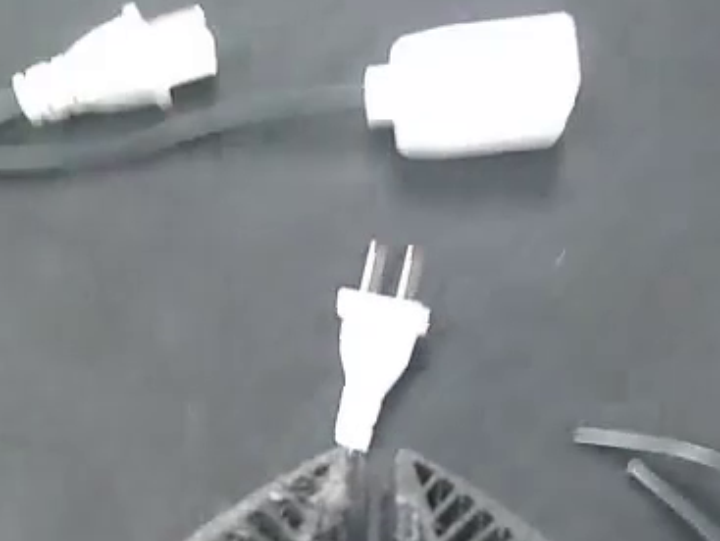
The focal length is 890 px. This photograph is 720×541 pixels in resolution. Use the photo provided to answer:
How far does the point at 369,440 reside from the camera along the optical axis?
240 millimetres

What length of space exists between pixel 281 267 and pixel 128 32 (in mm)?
74

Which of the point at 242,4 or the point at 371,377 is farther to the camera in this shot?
the point at 242,4

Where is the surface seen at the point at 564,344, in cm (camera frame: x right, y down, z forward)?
(5.7, 2.0, 24.4)

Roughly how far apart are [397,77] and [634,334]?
3.77 inches

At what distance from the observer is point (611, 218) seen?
0.250 metres

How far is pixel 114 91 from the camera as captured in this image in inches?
10.06

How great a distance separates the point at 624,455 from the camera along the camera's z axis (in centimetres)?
23.7

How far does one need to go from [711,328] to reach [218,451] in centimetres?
14.0

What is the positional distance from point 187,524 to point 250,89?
0.122 metres

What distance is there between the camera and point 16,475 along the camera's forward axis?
0.790 feet

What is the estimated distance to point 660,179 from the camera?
252 millimetres

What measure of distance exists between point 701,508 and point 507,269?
8.4cm

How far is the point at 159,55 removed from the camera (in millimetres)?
255

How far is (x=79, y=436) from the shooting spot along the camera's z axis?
242 mm

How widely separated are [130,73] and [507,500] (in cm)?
15.5

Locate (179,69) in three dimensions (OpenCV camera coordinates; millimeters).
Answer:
(-50, -56, 258)

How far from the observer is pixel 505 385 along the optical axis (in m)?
0.242

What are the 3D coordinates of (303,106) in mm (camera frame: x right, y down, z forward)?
(-16, -46, 259)
